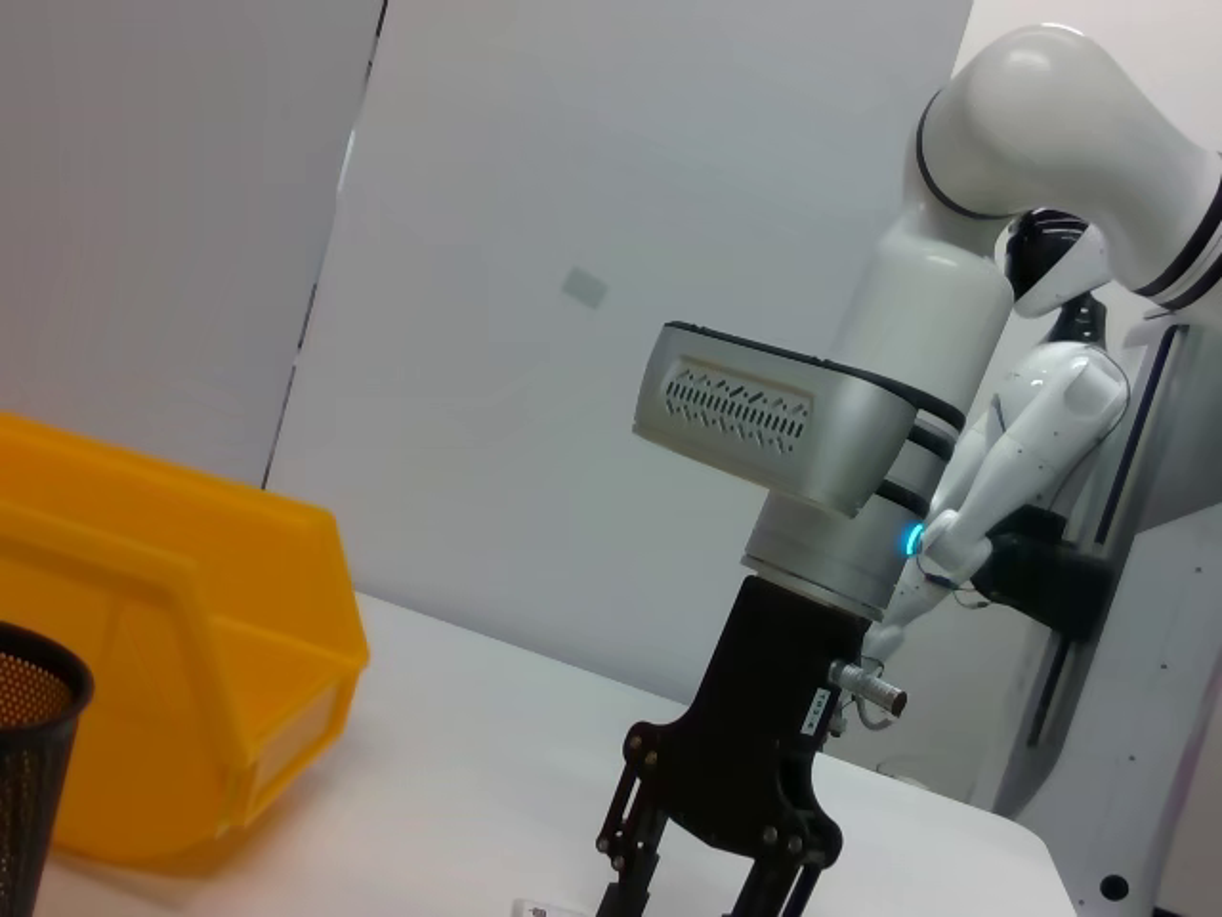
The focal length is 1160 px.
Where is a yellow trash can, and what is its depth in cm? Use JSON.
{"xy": [212, 633], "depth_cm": 41.3}
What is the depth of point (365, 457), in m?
0.871
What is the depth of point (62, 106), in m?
0.861
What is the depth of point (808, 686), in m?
0.443
